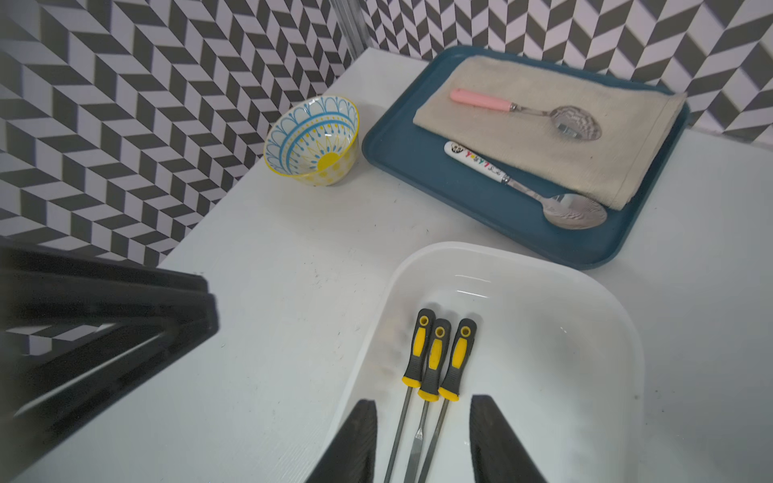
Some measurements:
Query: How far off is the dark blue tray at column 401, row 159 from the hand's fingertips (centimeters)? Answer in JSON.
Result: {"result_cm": 29.6}
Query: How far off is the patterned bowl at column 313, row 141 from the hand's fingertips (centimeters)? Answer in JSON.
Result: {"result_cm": 38.9}
